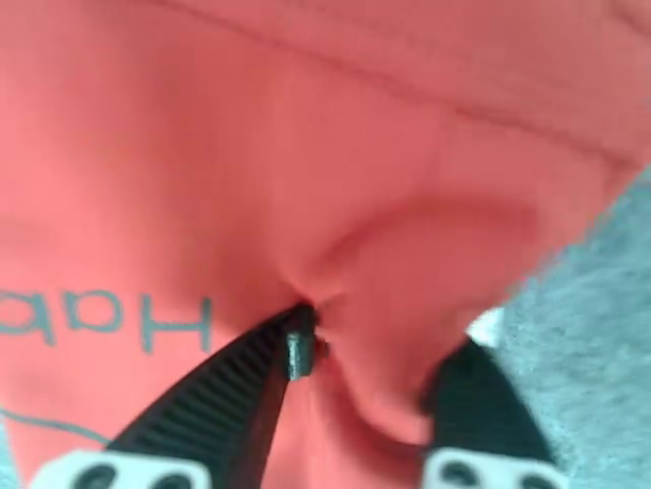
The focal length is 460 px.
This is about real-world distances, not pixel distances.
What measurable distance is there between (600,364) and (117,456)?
4.44 inches

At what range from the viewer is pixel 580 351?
0.117m

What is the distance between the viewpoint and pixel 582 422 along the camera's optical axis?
5.04 inches

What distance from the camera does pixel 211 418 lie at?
8.9 cm

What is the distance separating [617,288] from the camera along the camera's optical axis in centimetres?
10.8

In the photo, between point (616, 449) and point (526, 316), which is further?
point (616, 449)

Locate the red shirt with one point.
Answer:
(305, 152)

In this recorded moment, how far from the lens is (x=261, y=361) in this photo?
0.347 feet

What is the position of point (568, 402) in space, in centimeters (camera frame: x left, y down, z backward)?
(-6.3, 4.3, -12.5)

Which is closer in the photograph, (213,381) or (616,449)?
(213,381)

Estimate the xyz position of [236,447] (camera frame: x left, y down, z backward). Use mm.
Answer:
(18, 37, -83)

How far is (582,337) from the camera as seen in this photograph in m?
0.115

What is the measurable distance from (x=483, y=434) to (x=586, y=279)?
0.047m

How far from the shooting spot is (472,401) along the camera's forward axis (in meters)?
0.093

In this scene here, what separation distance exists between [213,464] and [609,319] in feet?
0.315

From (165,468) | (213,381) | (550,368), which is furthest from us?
(550,368)

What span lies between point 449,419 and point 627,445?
7.9 cm

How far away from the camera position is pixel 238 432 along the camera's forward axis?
87 millimetres
